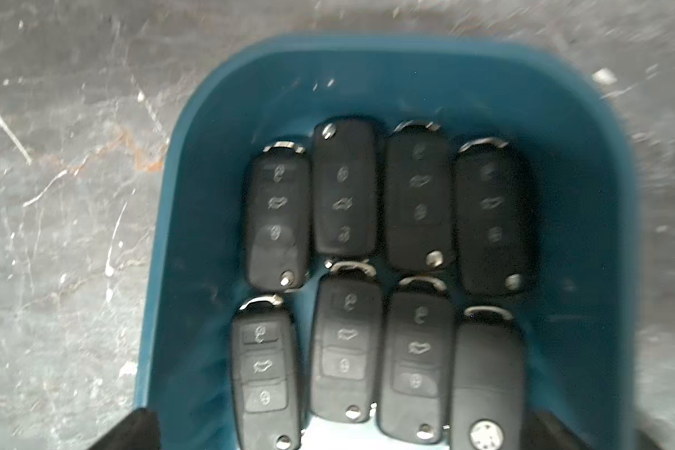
The buttoned fob at (278, 187) lies to the gripper's left.
Distance from the fingertips to the car key at (491, 356): 9.7 cm.
The TCP, moving up or down in the tool frame to center on the buttoned fob at (278, 187), needs to go 1.5 cm up.
